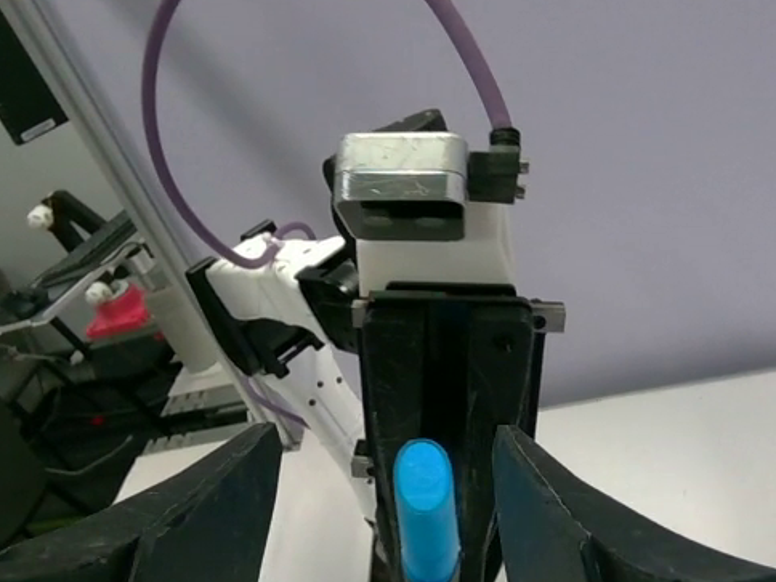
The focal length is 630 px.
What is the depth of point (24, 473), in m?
1.766
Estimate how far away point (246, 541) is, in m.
0.121
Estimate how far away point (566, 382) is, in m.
0.937
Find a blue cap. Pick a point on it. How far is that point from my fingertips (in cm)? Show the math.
Where the fingertips would meet: pixel (383, 437), depth ≈ 14.9 cm
Blue cap: pixel (424, 481), depth ≈ 16.4 cm
Ahead = object depth − fingertip depth = 16.4 − 14.9 = 1.5 cm
Right of the fingertips ≈ 1.0 cm
Down from the fingertips ≈ 1.4 cm
Distance = √(ahead² + right² + down²) = √(1.5² + 1.0² + 1.4²) = 2.3 cm
